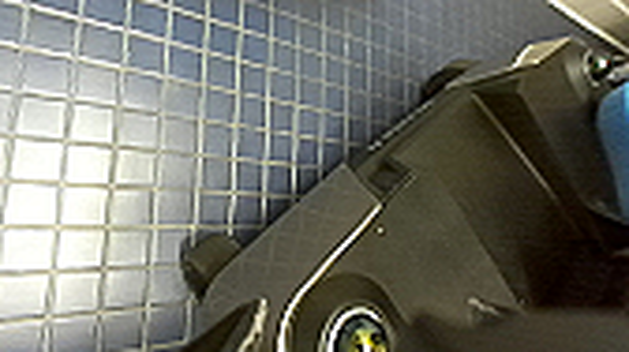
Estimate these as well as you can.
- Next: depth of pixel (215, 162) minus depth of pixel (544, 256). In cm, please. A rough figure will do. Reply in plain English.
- 9 cm behind.
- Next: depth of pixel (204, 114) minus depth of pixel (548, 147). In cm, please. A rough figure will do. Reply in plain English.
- 8 cm behind.
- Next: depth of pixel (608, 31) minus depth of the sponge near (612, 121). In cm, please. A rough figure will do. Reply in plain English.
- 81 cm behind.
